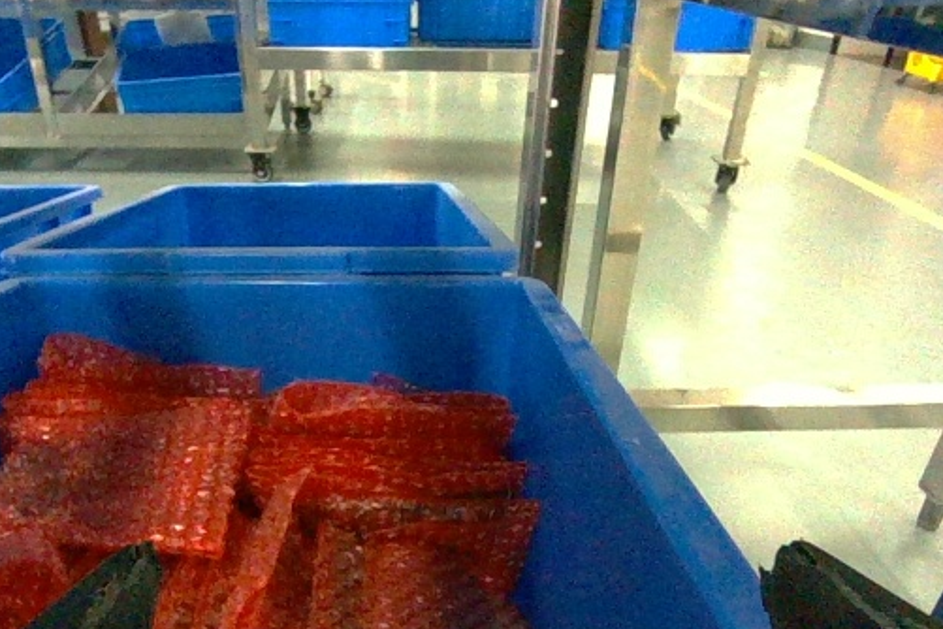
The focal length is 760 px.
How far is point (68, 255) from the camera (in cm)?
50.2
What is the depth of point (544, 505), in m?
0.371
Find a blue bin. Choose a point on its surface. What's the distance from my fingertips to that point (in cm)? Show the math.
Where the fingertips would meet: at (456, 563), depth ≈ 10.1 cm
Blue bin: at (234, 228), depth ≈ 94.2 cm
Forward = object depth − fingertip depth = 94.2 − 10.1 = 84.1 cm
Right of the fingertips ≈ -20.1 cm
Down from the fingertips ≈ -22.6 cm
Total distance = √(forward² + right² + down²) = √(84.1² + (-20.1)² + (-22.6)²) = 89.4 cm
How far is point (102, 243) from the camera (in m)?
0.647
